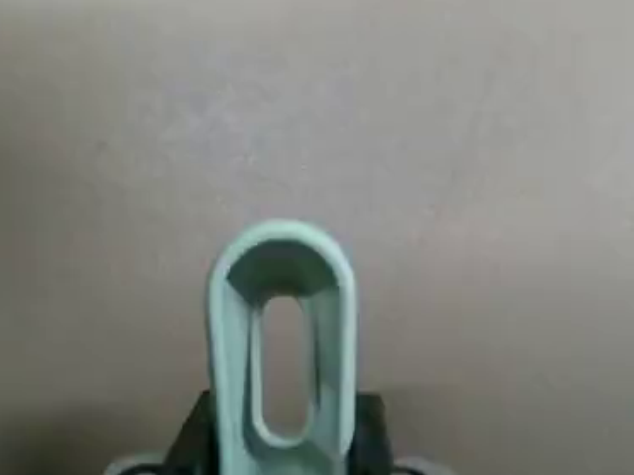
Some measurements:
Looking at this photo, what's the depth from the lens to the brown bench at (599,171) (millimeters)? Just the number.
240
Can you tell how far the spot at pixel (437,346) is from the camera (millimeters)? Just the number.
230
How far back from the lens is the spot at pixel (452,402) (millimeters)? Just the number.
226
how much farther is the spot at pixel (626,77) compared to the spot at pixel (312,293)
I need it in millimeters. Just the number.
107
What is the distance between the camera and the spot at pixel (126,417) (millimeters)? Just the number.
229
